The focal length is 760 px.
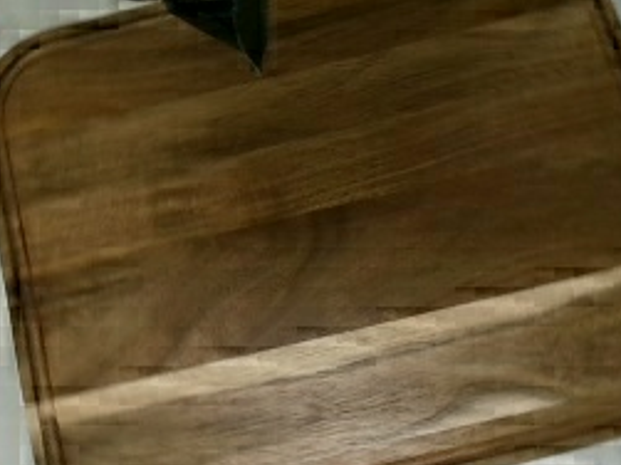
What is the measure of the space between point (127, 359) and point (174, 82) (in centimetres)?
16.7

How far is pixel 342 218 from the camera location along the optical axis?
44.6 cm

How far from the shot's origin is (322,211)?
1.466 ft

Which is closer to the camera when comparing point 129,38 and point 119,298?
point 119,298

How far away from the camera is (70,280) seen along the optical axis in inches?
17.28

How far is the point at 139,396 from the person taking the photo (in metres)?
0.427

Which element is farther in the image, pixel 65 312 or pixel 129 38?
pixel 129 38

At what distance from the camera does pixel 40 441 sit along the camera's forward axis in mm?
422

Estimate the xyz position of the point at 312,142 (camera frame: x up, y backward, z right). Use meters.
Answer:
(0.054, -0.455, 0.001)

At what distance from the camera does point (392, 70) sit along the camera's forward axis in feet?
1.520

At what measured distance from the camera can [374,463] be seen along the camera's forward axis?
424 millimetres

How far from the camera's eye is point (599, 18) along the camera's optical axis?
1.544 ft

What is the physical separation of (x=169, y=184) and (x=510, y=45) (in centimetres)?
22.3

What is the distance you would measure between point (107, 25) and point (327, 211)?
181mm

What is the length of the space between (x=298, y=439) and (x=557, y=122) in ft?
0.787

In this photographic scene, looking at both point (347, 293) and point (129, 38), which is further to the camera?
point (129, 38)

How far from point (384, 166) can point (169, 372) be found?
0.172m

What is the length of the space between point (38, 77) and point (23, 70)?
0.012 m

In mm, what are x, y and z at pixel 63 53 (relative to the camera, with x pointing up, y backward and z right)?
(110, -465, -152)

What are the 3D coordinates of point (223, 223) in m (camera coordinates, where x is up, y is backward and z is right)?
(0.005, -0.446, -0.051)

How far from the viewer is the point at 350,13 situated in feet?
1.541
